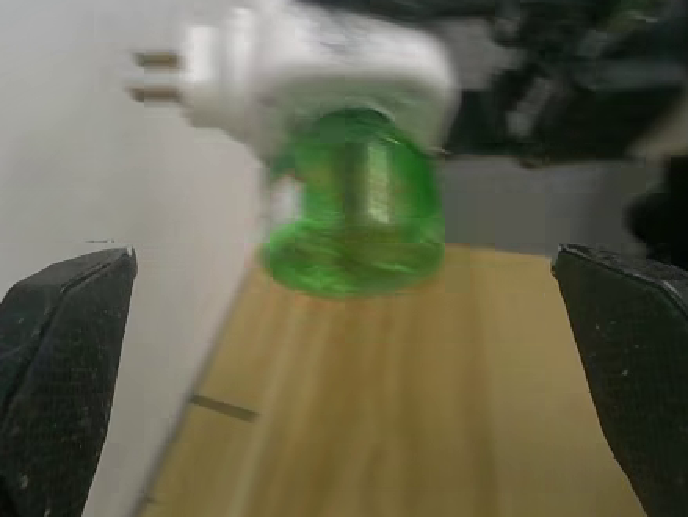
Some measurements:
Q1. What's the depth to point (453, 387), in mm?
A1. ~425 millimeters

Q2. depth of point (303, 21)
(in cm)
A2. ~13.4 centimeters

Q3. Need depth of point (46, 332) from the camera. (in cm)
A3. ~6.7 centimeters

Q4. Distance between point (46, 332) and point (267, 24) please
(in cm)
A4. ~9.3 centimeters

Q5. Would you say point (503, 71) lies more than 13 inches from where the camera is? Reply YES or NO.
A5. NO

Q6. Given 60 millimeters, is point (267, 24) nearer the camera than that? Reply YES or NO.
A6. NO

